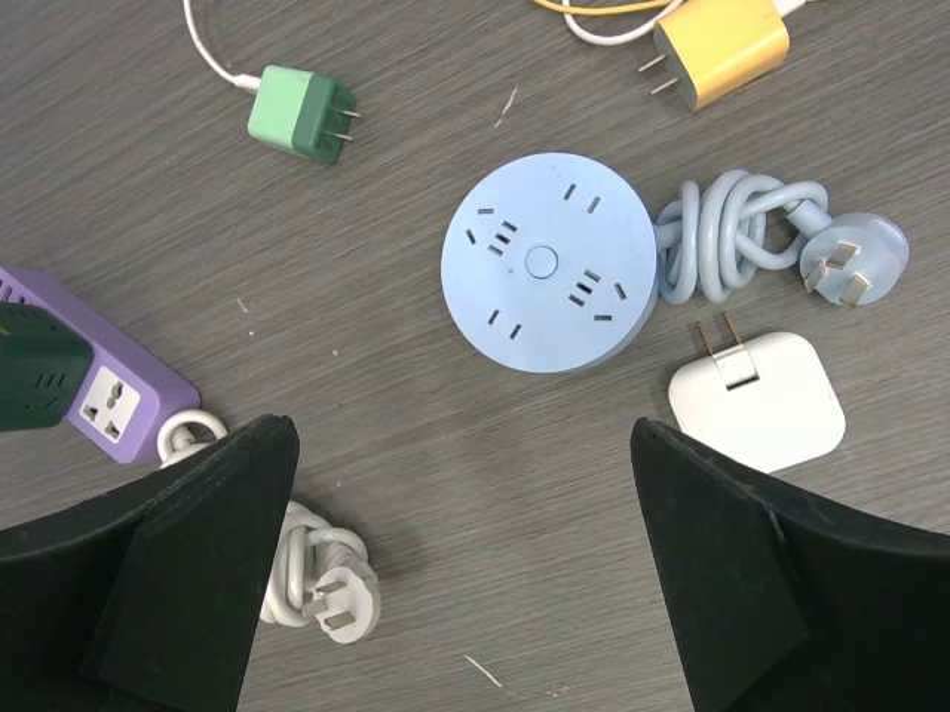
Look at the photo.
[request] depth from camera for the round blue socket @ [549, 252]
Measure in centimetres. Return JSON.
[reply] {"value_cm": 26.1}
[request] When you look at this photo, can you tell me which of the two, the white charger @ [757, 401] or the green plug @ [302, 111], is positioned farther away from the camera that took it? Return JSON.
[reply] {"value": "green plug"}
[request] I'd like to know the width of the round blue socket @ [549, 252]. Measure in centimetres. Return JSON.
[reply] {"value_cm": 9.8}
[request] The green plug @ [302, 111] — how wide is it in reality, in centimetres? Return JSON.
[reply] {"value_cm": 5.0}
